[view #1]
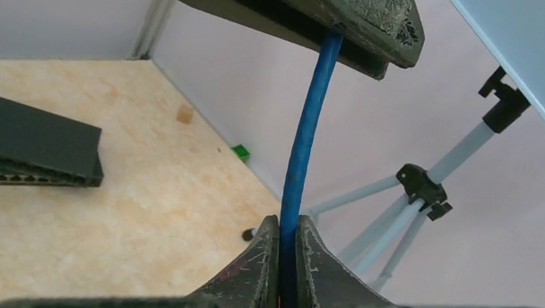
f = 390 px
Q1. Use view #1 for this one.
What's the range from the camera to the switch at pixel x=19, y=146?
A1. Seen from the camera, the switch at pixel x=19, y=146 lies at a depth of 19.2 in.

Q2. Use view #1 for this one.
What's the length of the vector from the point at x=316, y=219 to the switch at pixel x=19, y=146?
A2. Measured in 3D, the distance from the point at x=316, y=219 to the switch at pixel x=19, y=146 is 15.4 in.

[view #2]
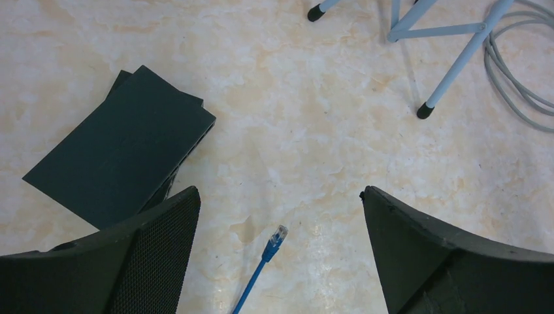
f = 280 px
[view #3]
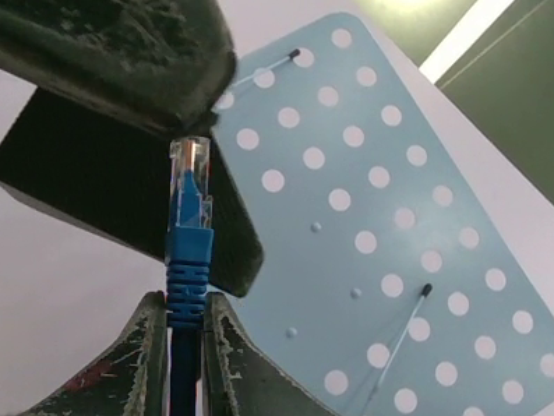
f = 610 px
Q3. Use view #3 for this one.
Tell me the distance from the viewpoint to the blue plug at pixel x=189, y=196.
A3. The photo places the blue plug at pixel x=189, y=196 at a depth of 5.3 in.

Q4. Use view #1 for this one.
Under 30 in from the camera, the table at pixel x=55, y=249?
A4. yes

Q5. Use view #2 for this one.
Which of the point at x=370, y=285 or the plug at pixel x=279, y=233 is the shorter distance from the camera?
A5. In the comparison between the point at x=370, y=285 and the plug at pixel x=279, y=233, the closer to the camera is the plug at pixel x=279, y=233.

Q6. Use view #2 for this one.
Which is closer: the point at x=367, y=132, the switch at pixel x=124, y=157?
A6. Between the point at x=367, y=132 and the switch at pixel x=124, y=157, the one closer to the camera is the switch at pixel x=124, y=157.

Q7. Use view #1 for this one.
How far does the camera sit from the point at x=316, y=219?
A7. From the lens, the point at x=316, y=219 is about 21.9 in away.

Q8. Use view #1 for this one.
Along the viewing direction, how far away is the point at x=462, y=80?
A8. The point at x=462, y=80 sits 23.1 in from the camera.

